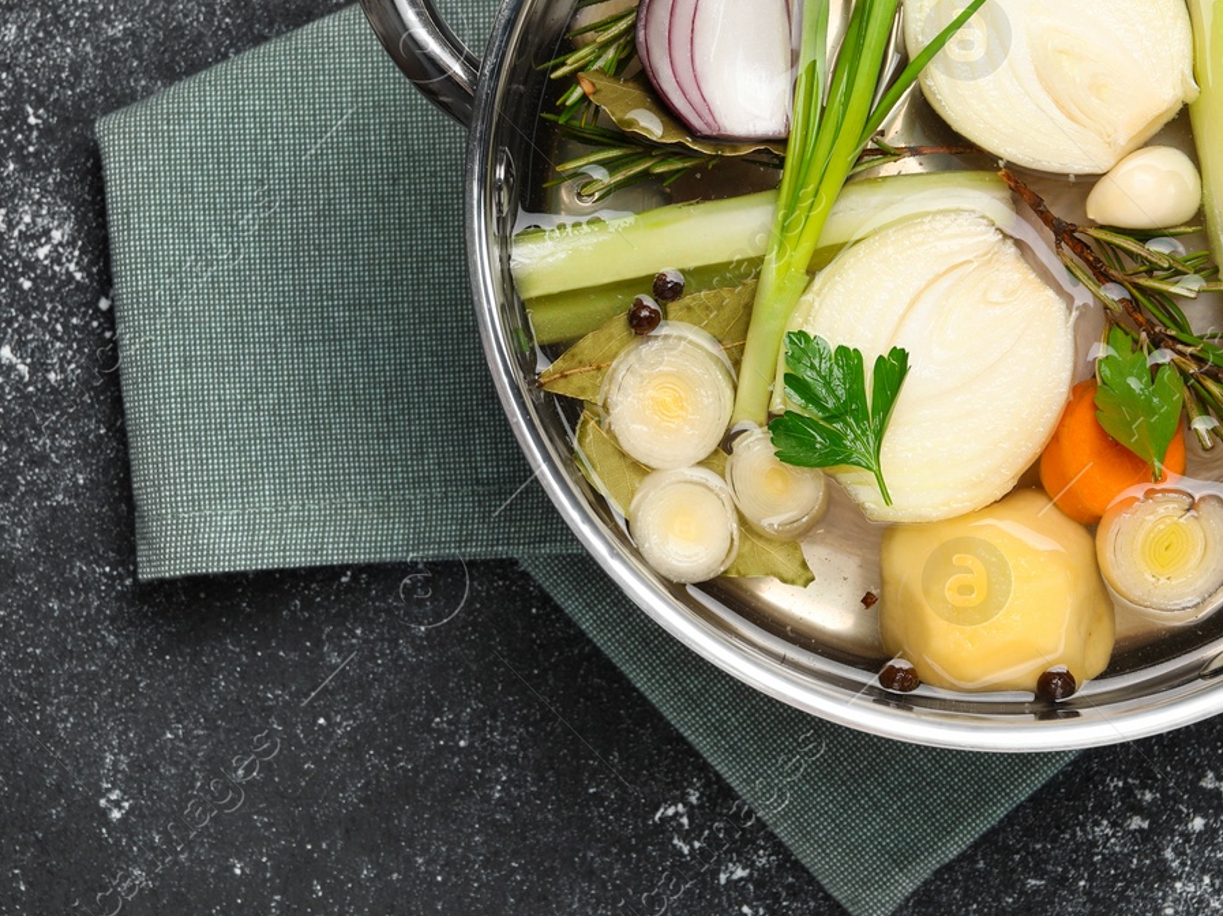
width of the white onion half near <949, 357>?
0.069 m.
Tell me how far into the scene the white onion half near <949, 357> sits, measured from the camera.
0.473 m.
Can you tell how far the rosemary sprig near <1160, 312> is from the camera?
0.473 m.
